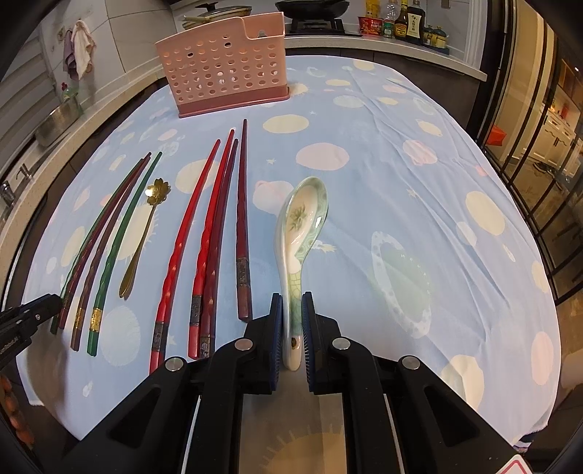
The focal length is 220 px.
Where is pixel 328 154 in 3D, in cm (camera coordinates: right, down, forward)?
(3.4, -8.6, 20.0)

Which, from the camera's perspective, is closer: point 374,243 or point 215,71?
point 374,243

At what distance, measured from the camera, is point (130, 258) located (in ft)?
0.50

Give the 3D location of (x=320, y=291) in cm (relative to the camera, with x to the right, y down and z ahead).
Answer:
(1.6, 2.7, 13.1)

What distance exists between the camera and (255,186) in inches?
7.18

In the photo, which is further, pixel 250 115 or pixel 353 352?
pixel 250 115

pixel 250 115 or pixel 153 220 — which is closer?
pixel 153 220

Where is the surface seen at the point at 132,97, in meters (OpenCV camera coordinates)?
(-0.512, -0.472, 0.463)

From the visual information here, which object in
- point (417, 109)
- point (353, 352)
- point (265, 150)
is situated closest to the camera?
point (353, 352)

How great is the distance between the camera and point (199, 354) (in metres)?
0.11

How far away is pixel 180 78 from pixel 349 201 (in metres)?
0.31

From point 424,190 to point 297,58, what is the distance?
46.8cm

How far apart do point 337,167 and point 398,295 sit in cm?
11.9

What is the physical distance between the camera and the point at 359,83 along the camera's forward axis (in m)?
0.32

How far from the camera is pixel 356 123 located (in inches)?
9.10

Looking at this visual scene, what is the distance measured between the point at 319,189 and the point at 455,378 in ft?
0.50

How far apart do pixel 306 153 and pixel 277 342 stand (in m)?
0.17

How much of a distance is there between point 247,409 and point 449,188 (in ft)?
0.77

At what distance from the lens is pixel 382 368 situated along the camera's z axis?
2.57 inches

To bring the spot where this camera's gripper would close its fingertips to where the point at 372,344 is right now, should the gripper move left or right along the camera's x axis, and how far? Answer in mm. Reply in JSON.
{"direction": "right", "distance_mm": 43}

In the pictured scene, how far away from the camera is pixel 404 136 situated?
0.709ft

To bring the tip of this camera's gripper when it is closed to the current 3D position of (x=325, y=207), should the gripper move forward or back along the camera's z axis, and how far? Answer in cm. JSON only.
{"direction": "forward", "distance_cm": 2.0}

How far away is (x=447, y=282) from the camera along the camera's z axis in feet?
0.41

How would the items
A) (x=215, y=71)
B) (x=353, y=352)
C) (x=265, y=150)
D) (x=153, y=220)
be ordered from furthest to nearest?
(x=215, y=71)
(x=265, y=150)
(x=153, y=220)
(x=353, y=352)

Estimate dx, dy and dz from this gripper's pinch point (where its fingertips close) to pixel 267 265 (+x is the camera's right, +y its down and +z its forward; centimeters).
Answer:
(-1.8, -2.4, 1.3)

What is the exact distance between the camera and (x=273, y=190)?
17.7 cm

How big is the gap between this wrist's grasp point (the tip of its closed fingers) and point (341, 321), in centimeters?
2.8
